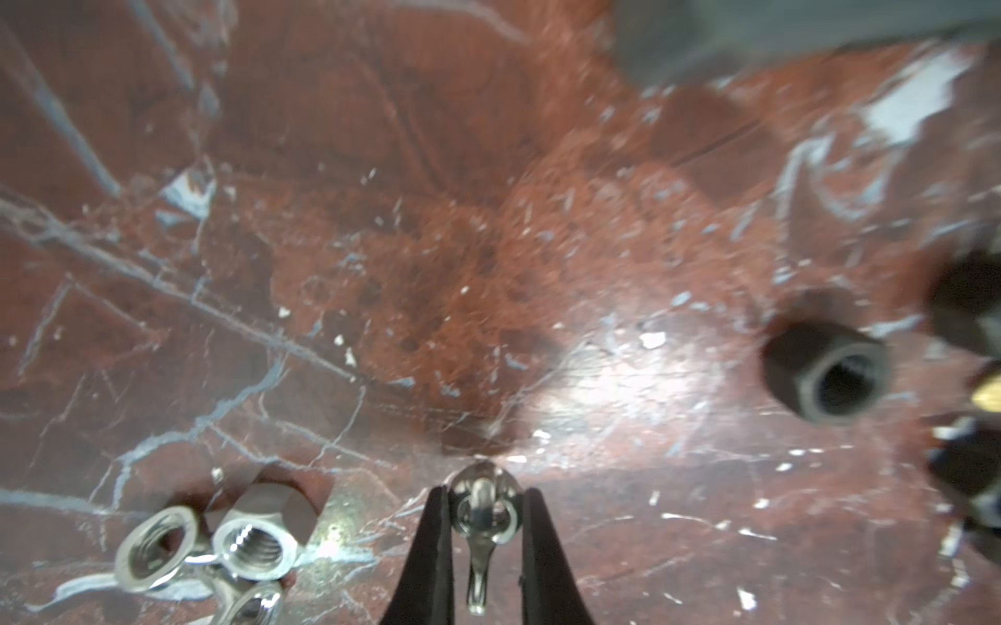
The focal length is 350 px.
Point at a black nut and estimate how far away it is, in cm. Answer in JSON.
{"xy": [825, 363], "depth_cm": 8.8}
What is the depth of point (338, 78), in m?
0.08
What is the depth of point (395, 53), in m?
0.08
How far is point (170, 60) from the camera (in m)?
0.08
